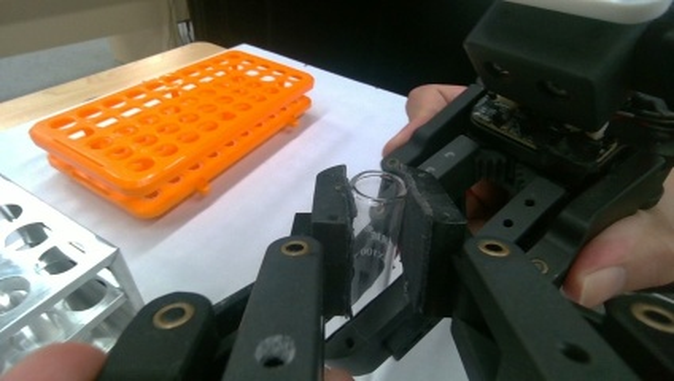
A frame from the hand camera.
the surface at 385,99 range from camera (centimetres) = 47.4
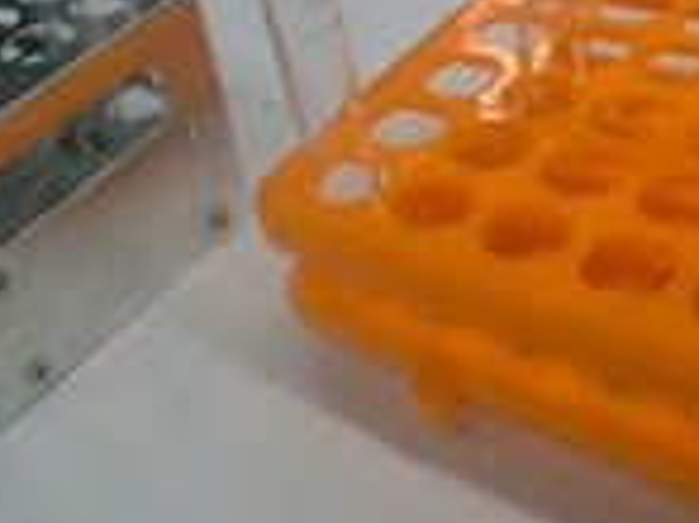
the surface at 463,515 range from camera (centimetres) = 22.0
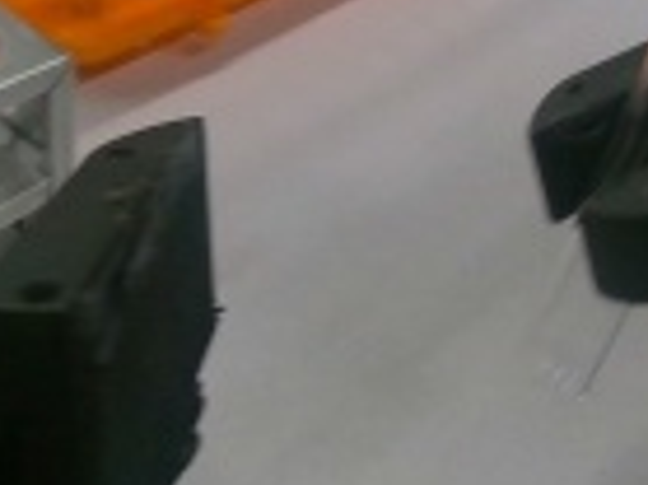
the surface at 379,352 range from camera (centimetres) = 25.7
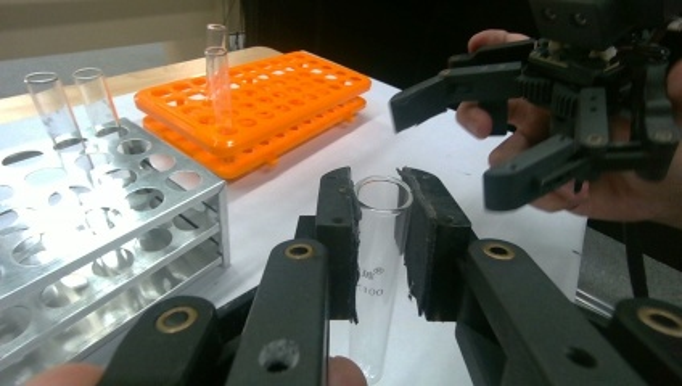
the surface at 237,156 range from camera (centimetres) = 31.0
